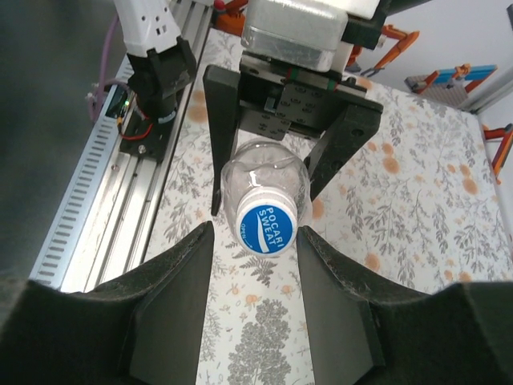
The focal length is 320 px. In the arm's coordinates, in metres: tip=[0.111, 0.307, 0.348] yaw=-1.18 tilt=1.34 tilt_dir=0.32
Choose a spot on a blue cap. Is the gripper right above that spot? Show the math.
Blue cap: pixel (266, 228)
Where the gripper would land: (254, 231)
Offset right in the picture ~ 0.004 m
Offset up in the picture ~ 0.000 m
Picture right, in the arm's axes = (cos(yaw), sin(yaw)) = (cos(-1.18), sin(-1.18)) = (0.381, -0.925)
Picture up, in the arm's axes = (-sin(yaw), cos(yaw)) = (0.925, 0.381)
Move = offset right * picture right + offset up * picture up = 0.004 * (0.381, -0.925) + 0.000 * (0.925, 0.381) = (0.002, -0.004) m
Goal = tip + move = (0.111, 0.307) + (0.002, -0.004) = (0.113, 0.303) m
Distance to move = sqrt(0.002**2 + (-0.004)**2) = 0.004 m
Lined up (within 0.02 m)? 0.004 < 0.02, so yes
